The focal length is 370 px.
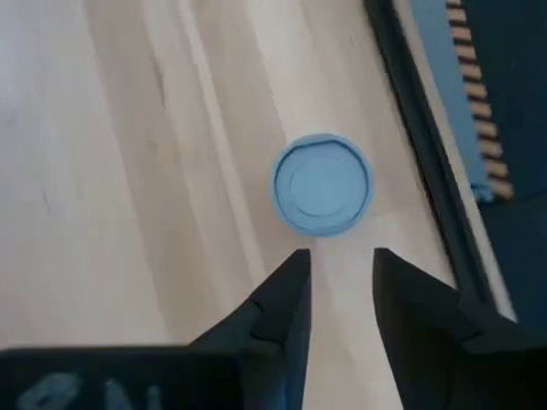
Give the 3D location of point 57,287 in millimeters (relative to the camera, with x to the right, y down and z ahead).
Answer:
(-183, 70, 329)

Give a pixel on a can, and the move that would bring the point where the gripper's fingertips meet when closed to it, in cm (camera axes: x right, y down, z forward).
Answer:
(320,185), offset (0.9, -3.0, 12.1)

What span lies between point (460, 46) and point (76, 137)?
1.133ft

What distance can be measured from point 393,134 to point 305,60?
9.9cm

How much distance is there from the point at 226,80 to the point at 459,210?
0.733 feet

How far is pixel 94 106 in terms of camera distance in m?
0.336

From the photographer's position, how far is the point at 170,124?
1.073 ft

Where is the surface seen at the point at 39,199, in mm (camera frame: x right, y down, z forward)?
(-202, -5, 337)

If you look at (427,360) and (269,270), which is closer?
(427,360)

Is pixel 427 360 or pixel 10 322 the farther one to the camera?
pixel 10 322

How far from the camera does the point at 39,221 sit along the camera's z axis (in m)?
0.335

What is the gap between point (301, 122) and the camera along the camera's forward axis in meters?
0.312

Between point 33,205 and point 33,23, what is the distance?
0.165 m

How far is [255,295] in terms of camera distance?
75 mm

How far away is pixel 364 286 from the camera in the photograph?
0.296m

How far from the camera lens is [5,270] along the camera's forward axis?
336mm

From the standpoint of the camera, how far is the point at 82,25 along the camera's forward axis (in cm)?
34.3

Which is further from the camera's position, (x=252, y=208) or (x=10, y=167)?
(x=10, y=167)
